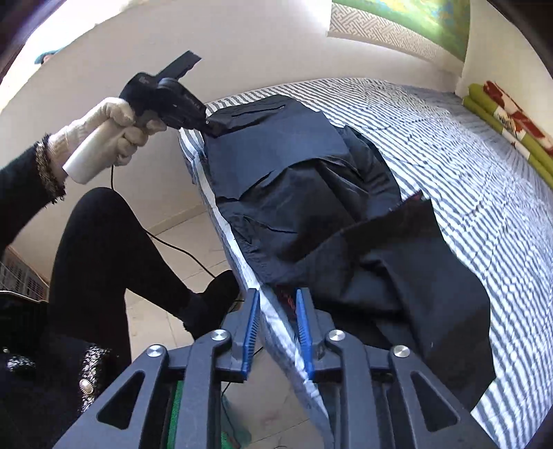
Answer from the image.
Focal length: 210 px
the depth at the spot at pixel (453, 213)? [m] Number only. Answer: 0.26
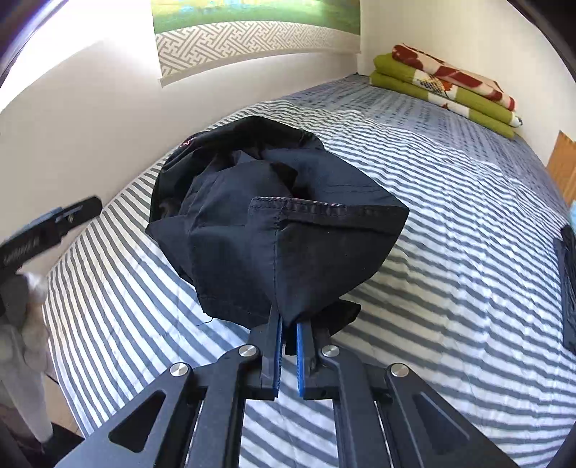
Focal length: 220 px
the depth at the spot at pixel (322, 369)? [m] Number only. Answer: 0.07
